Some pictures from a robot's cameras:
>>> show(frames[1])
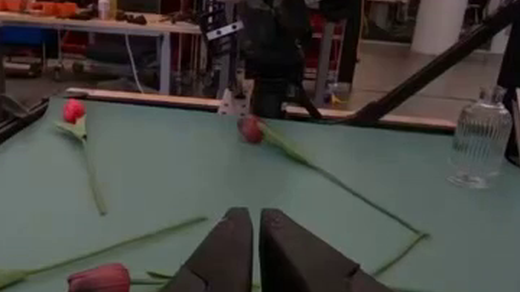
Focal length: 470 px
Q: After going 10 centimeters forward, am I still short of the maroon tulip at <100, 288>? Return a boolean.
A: True
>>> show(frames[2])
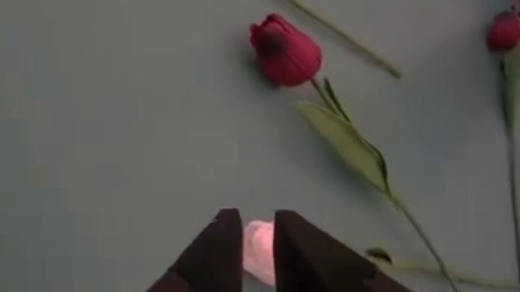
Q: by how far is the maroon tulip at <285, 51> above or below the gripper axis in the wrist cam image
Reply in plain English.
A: Estimate: 1.8 centimeters up.
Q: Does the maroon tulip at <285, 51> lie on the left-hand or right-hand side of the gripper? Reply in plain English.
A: Right, I think.
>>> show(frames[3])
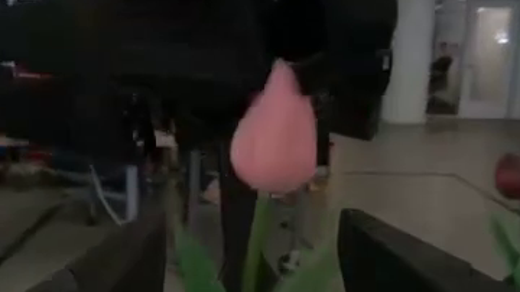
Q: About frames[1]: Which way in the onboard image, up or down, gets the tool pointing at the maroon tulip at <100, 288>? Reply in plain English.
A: Down, in the camera frame.
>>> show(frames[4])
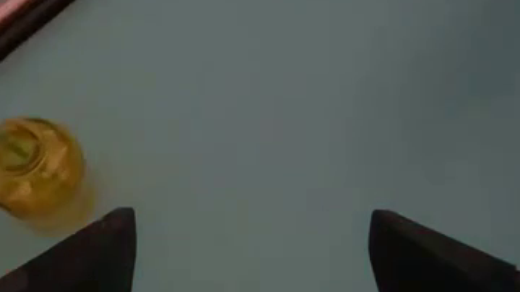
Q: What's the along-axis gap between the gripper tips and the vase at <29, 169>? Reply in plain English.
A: 16.5 centimeters in the pointing direction.
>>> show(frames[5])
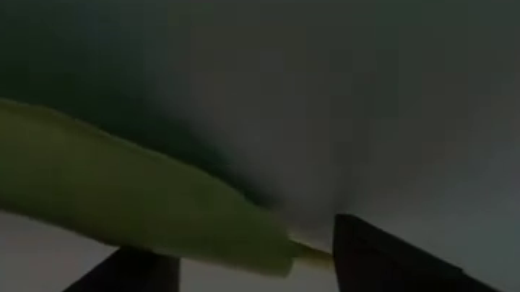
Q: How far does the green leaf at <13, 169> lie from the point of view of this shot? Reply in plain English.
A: I'd say 6.8 centimeters.
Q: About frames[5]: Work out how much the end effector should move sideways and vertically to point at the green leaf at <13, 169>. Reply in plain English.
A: Shift it 4.0 centimeters to the left and 2.9 centimeters up.
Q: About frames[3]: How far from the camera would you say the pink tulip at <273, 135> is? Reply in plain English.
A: I'd estimate 14.4 centimeters.
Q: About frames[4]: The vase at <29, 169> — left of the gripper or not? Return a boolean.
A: True
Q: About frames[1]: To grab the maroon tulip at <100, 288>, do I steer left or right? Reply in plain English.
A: left
